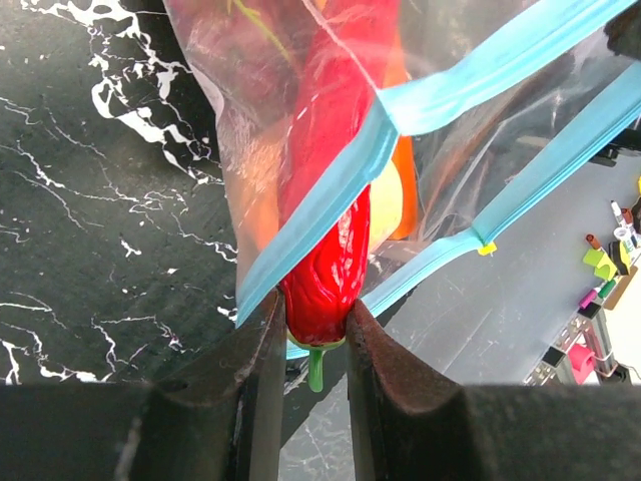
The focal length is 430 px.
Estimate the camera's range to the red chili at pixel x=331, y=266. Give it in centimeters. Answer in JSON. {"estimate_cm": 13.0}
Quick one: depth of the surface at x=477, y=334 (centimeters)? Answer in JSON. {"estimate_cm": 58.7}
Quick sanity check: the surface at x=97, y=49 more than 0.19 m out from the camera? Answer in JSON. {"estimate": true}
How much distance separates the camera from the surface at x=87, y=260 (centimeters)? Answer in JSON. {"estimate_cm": 28.5}
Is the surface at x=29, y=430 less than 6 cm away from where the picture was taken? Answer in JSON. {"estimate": true}
